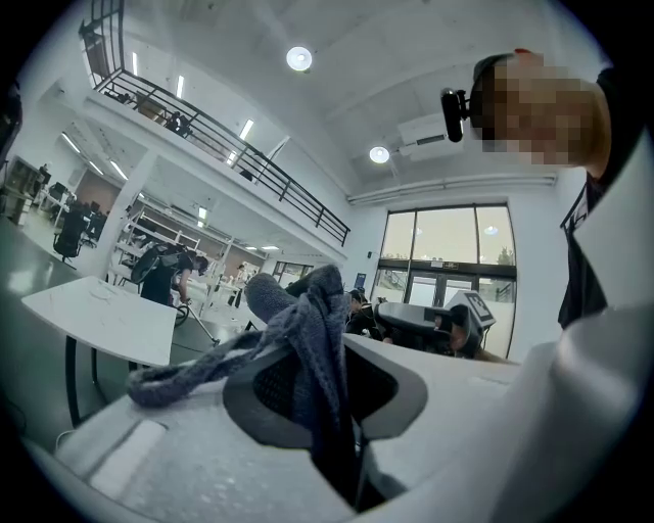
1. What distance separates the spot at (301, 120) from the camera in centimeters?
338 cm.
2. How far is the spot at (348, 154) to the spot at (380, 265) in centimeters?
370 cm.
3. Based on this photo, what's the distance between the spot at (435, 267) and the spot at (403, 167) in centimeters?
304 cm.
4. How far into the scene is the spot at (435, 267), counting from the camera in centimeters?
338 cm.
